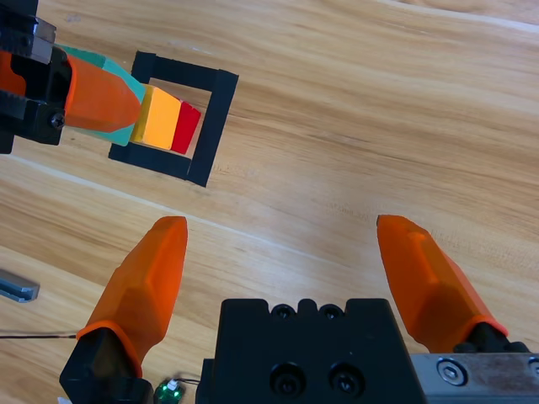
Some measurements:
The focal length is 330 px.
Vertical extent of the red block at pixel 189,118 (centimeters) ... 4
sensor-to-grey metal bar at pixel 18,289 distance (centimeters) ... 32
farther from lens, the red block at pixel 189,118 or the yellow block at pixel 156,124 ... red block
